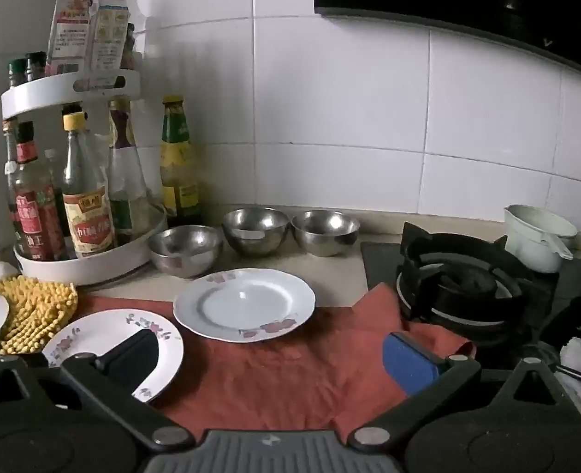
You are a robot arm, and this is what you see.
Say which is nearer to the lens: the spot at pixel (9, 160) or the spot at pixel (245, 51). The spot at pixel (9, 160).
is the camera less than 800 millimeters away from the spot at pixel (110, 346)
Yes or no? Yes.
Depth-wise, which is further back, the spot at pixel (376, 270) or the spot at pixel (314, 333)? The spot at pixel (376, 270).
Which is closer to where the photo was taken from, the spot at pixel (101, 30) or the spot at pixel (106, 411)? The spot at pixel (106, 411).
